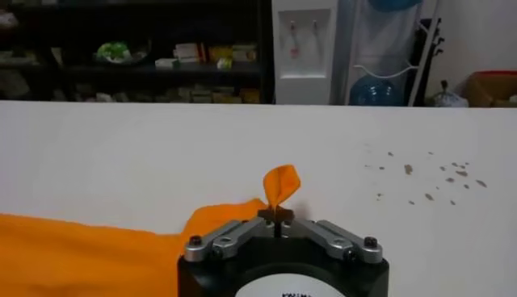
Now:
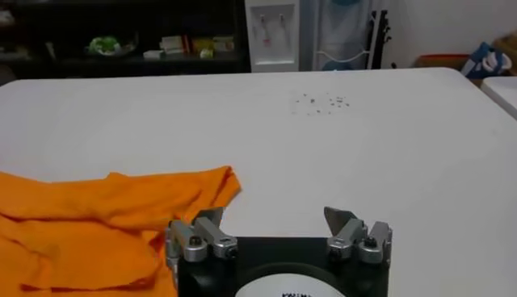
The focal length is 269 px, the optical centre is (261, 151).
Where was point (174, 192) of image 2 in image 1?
out of view
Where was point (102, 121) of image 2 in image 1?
[48, 186]
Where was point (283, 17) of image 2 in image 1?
[317, 24]
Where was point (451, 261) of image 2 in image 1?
out of view
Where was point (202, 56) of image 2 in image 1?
[219, 67]
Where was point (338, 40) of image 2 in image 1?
[377, 52]
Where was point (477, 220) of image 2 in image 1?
out of view
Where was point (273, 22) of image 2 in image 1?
[304, 29]
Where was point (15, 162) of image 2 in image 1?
out of view
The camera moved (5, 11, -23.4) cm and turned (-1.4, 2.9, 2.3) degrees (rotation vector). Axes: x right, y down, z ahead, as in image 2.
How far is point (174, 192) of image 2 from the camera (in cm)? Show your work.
In image 1: out of view, so can't triangulate
Depth: about 37.4 cm
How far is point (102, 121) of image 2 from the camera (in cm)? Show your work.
In image 1: (48, 186)
Lens distortion: small
With the camera's turn undone = (48, 186) rotated by (1.4, -2.9, -2.3) degrees = (27, 190)
Disparity in x = 27 - 102 = -75 px
Pixels from centre = 27 - 261 = -234 px
Depth = (focal length * move right - pixels from centre * move ahead) / disparity = (269 * 5 - (-234) * (-23.4)) / (-75) = (1345 - 5475.6) / (-75) = -4130.6 / (-75) = 55.1 cm
